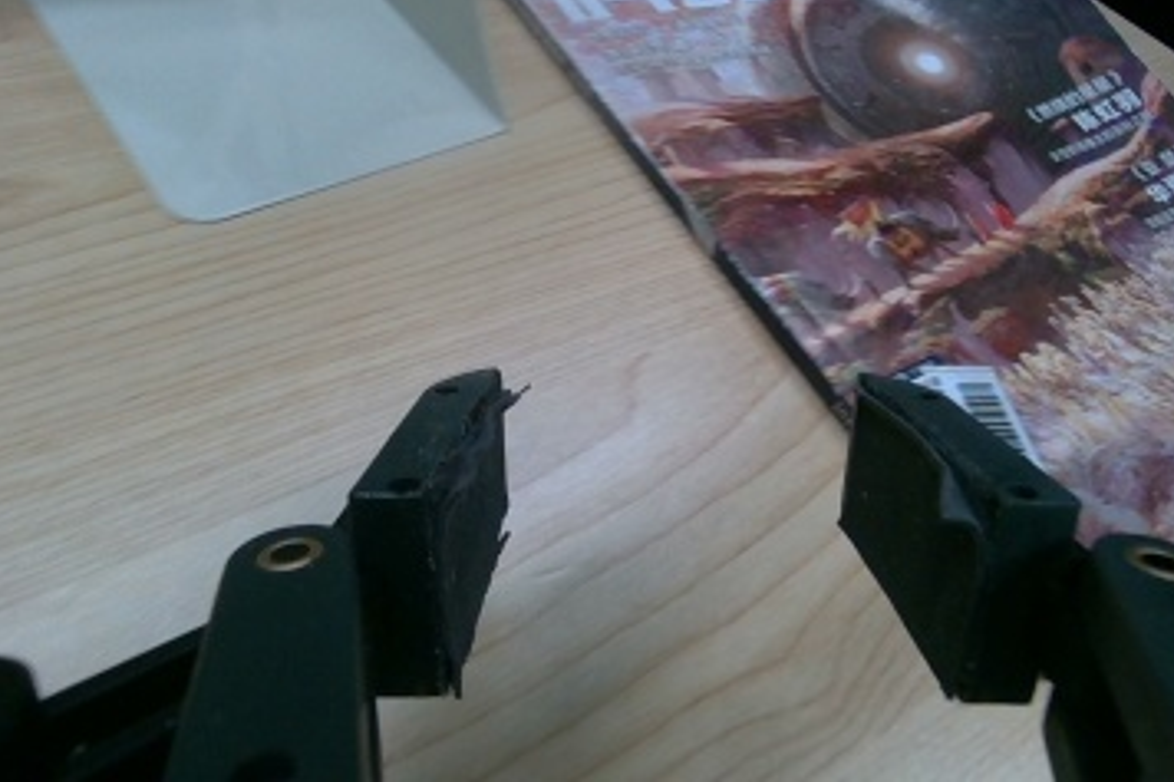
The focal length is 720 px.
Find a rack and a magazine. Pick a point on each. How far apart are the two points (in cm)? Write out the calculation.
Rack: pixel (262, 90), depth: about 18.3 cm
Magazine: pixel (964, 202), depth: about 20.7 cm
Difference across the image: about 19.4 cm
Depth difference = 20.7 - 18.3 = 2.4 cm
Distance = sqrt(difference across the image^2 + depth difference^2) = sqrt(19.4^2 + 2.4^2) = 19.5 cm
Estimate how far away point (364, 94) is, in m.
0.189
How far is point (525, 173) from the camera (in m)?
0.186
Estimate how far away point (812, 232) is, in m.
0.187
